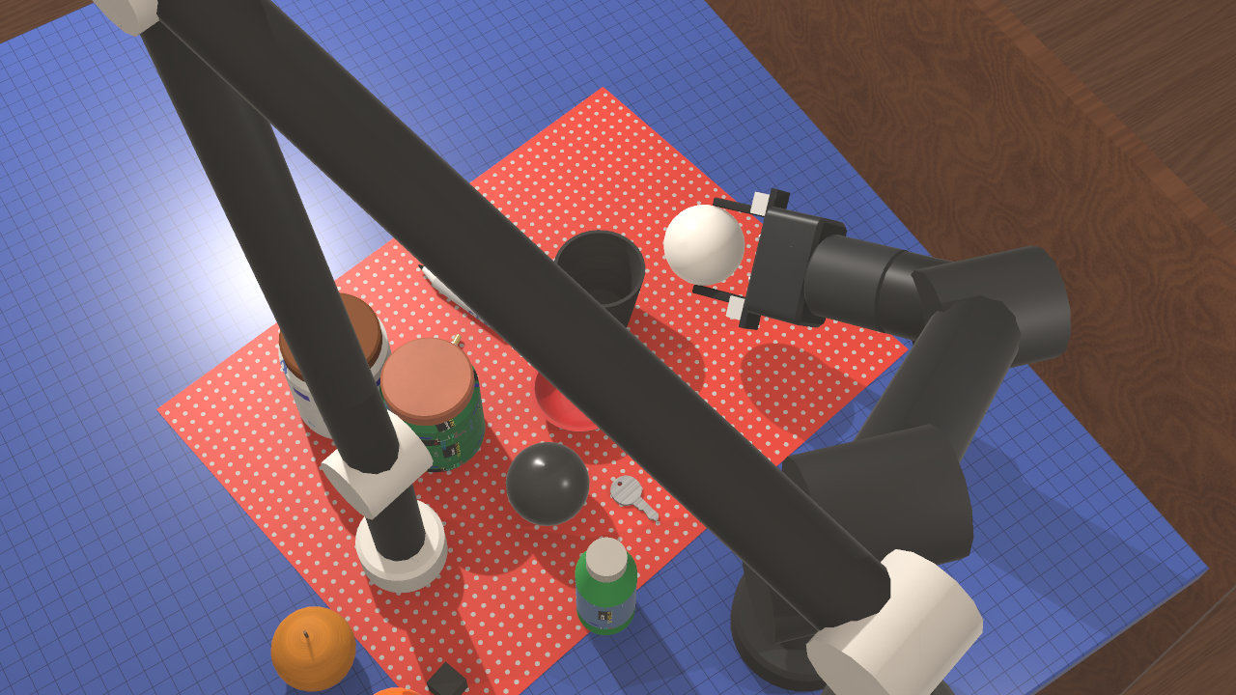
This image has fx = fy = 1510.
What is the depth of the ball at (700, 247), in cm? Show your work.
Actual size ≈ 6.4 cm
Edge pixels: (676, 273), (732, 216)
Size in pixels = √((732 − 676)² + (273 − 216)²) = 80 px
Depth = focal length × actual size / size in pixels = 1510 × 6.4 / 80 = 120.8 cm
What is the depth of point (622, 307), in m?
1.243
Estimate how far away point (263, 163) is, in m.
0.779
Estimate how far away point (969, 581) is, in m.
1.200
